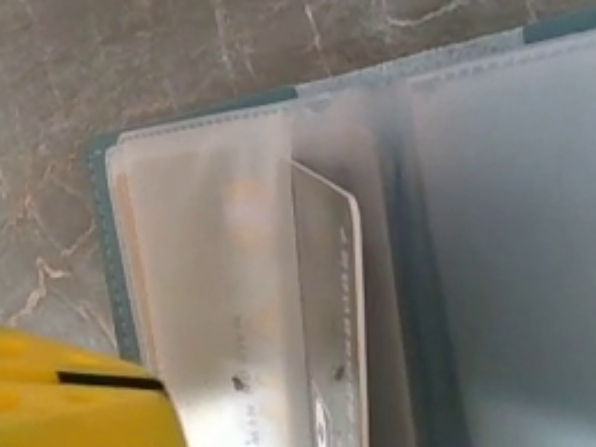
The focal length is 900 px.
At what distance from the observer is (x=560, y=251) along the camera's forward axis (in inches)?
4.30

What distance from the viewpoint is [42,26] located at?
198mm

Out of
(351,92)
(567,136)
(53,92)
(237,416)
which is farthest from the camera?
(53,92)

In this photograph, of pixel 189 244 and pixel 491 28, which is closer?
pixel 491 28

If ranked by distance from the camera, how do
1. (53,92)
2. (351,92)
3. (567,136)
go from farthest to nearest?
(53,92) → (351,92) → (567,136)

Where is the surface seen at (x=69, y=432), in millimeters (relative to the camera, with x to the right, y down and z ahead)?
(-27, 25, 110)

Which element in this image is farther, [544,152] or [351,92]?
[351,92]

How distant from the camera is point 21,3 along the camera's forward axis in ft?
0.662

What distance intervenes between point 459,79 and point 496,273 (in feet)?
0.085

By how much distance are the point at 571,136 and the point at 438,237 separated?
0.025 metres

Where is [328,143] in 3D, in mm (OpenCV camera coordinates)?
(5, -12, 132)

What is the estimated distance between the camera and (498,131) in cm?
11.3

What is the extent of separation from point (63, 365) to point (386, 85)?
0.211ft

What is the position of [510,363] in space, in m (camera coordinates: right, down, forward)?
(0.028, 0.019, 0.116)

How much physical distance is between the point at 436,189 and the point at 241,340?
4.6 cm

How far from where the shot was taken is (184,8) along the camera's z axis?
0.162 m

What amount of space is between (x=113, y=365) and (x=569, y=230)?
74 mm

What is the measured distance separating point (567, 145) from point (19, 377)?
8.4cm

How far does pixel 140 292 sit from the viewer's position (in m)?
0.167

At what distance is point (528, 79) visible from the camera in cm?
10.9

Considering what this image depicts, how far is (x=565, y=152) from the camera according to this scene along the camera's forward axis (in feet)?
0.349

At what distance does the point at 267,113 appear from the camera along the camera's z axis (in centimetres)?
14.1

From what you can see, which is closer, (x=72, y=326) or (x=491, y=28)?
(x=491, y=28)
